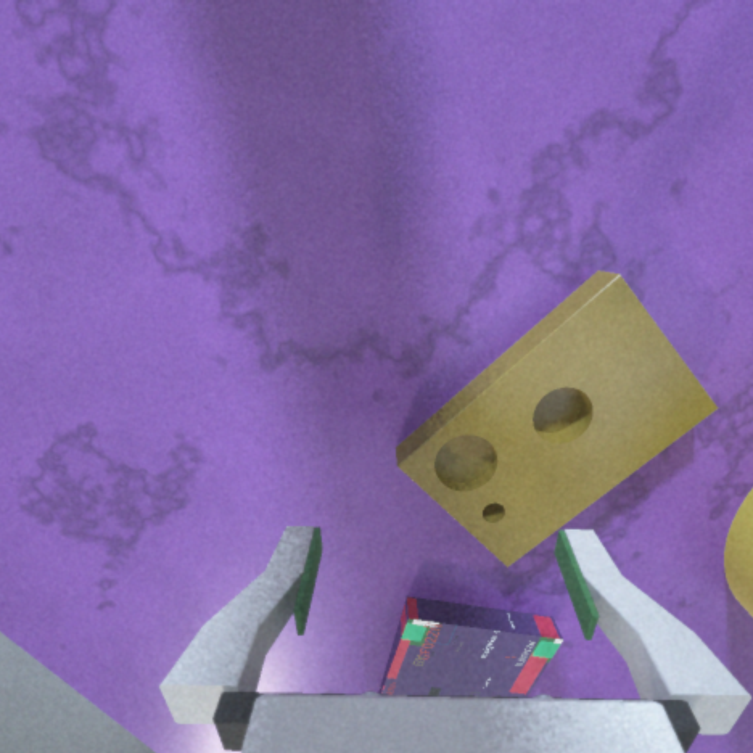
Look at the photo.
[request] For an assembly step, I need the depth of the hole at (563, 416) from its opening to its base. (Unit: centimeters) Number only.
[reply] 1.0
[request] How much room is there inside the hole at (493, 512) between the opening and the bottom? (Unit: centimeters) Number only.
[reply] 0.8
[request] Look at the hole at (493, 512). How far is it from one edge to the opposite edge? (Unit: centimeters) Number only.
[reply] 1.0
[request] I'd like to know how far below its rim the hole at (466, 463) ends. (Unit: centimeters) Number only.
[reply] 0.7
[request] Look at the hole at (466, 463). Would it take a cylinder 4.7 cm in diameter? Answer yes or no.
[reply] no
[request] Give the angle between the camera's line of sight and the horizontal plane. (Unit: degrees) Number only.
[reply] 72
